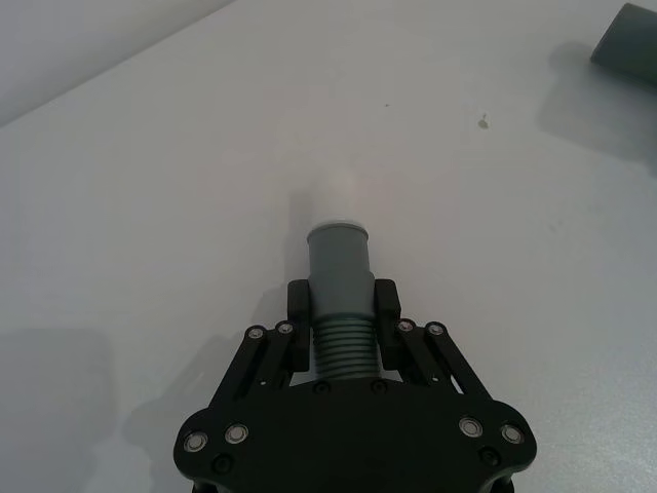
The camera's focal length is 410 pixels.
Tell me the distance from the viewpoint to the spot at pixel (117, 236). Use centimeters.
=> about 18.7 centimeters
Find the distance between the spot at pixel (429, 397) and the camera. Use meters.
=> about 0.109 meters
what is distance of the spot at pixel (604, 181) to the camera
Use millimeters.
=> about 191 millimeters
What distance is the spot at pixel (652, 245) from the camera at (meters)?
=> about 0.178 meters
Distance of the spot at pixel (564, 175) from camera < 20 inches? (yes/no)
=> yes
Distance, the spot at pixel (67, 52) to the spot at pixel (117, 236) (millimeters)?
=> about 123 millimeters
